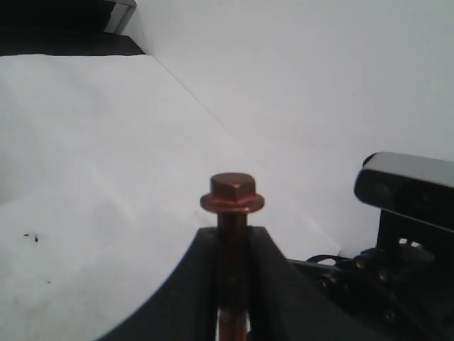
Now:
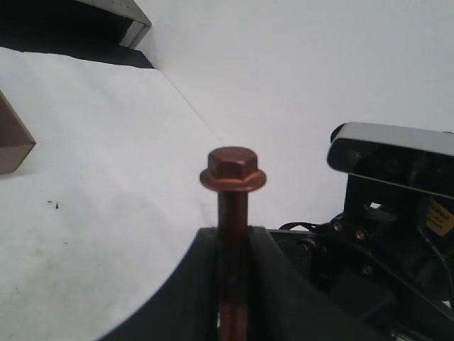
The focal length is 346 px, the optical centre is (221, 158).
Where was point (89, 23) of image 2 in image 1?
[65, 12]
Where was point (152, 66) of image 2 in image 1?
[142, 51]
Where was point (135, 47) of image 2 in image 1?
[122, 32]
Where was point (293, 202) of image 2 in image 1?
[306, 189]
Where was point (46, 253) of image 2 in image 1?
[25, 298]
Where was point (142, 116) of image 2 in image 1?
[134, 112]
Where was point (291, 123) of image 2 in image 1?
[298, 104]
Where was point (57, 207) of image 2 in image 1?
[36, 240]
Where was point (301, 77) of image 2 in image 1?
[306, 50]
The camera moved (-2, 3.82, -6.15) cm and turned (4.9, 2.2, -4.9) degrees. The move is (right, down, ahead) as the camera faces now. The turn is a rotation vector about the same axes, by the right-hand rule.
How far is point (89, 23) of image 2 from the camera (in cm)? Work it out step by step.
In image 1: (65, 12)
Lens distortion: small
Without the rotation = (65, 12) rotated by (-4.9, -2.2, 4.9) degrees = (66, 31)
Parallax in x = 66 - 89 = -23 px
Pixels from centre = 66 - 221 = -155 px
Depth = (focal length × move right - pixels from centre × move ahead) / parallax = (346 × (-2) - (-155) × (-6.15)) / (-23) = (-692 - 953.25) / (-23) = -1645.25 / (-23) = 71.5 cm
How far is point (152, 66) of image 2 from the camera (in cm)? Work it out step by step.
In image 1: (142, 51)
Lens distortion: small
Without the rotation = (142, 51) rotated by (-4.9, -2.2, 4.9) degrees = (138, 75)
Parallax in x = 138 - 152 = -14 px
Pixels from centre = 138 - 221 = -83 px
Depth = (focal length × move right - pixels from centre × move ahead) / parallax = (346 × (-2) - (-83) × (-6.15)) / (-14) = (-692 - 510.45) / (-14) = -1202.45 / (-14) = 85.9 cm
